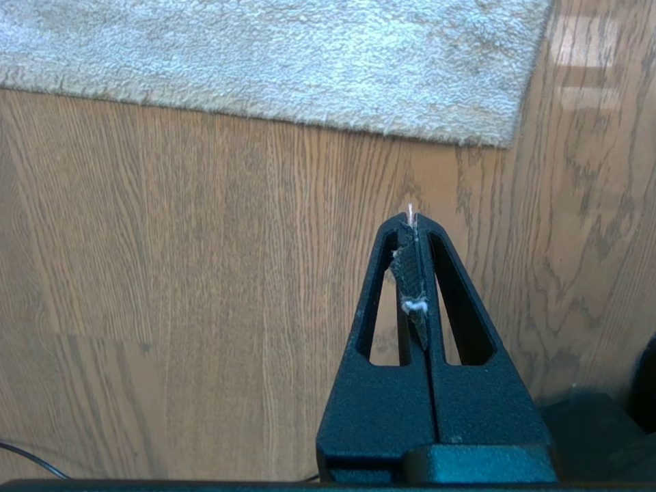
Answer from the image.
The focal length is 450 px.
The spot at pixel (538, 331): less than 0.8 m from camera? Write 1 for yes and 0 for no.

1

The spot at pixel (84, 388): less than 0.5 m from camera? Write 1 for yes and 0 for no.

0

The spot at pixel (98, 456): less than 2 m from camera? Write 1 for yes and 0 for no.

1

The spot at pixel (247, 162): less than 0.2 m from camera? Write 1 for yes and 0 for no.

0

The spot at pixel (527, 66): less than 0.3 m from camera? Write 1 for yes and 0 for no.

0

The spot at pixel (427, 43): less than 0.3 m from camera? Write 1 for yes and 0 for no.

0

